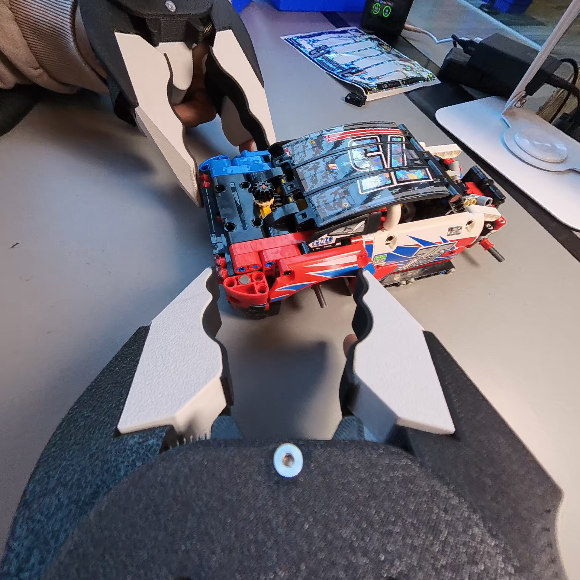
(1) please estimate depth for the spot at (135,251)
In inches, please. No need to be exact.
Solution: 7 in
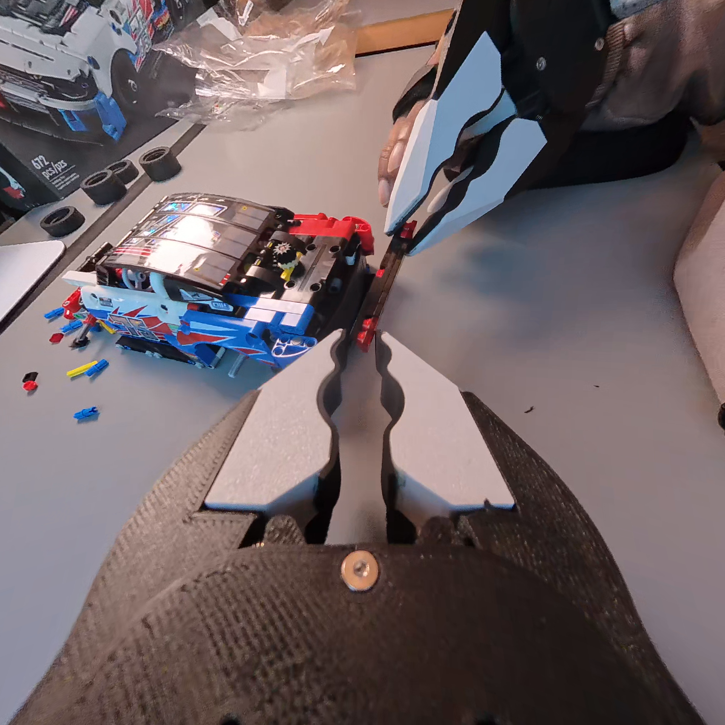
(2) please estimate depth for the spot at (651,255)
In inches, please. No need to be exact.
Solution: 8 in
